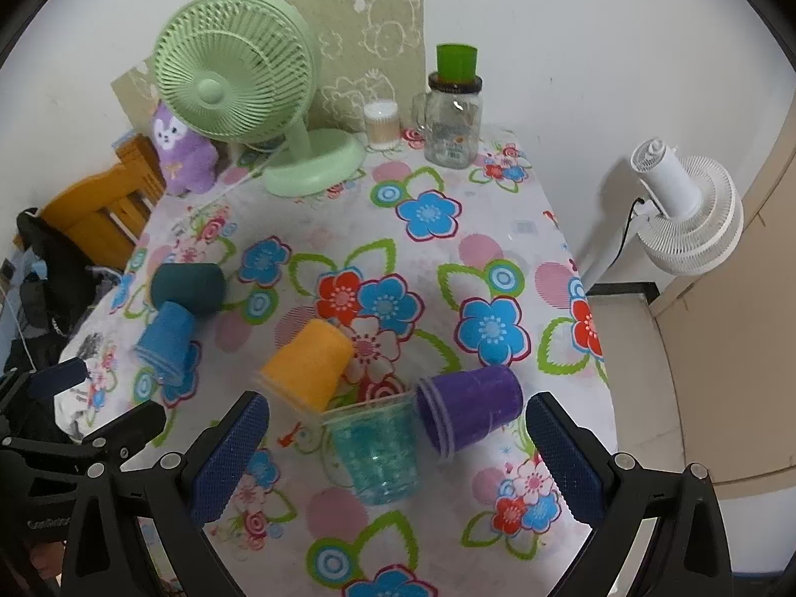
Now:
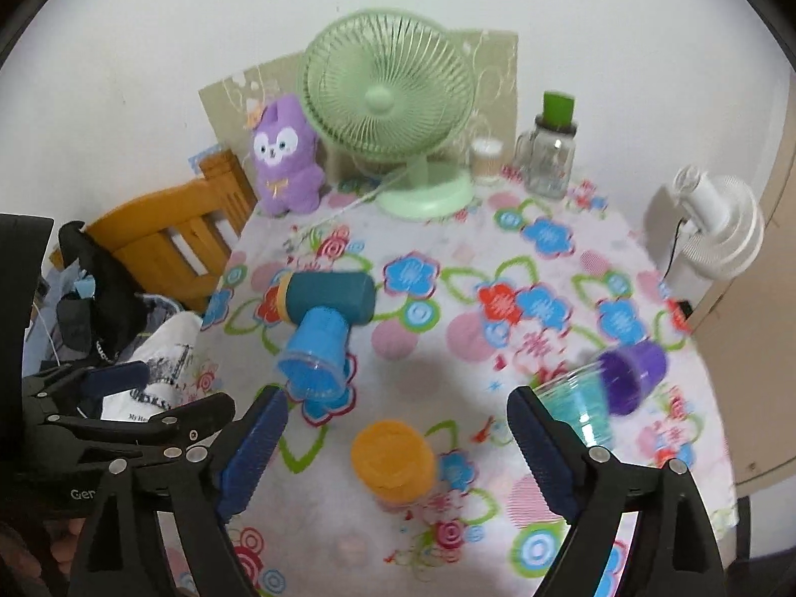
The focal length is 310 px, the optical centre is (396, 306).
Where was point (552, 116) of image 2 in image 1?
[448, 73]
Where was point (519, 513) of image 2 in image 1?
[315, 523]
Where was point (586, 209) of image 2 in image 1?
[495, 180]
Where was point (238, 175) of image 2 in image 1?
[149, 158]
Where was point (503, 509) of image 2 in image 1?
[301, 516]
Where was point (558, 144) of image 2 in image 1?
[458, 104]
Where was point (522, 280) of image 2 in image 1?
[373, 269]
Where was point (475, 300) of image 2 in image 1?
[314, 292]
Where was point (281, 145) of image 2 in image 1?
[173, 130]
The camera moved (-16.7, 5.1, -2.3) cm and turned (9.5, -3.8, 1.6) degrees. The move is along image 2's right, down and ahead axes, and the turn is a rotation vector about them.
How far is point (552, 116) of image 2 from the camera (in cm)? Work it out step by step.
In image 1: (448, 73)
Lens distortion: too large to triangulate
Depth ≈ 37.2 cm
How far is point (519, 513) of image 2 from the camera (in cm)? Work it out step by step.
In image 1: (315, 523)
Lens distortion: too large to triangulate
Depth ≈ 21.9 cm
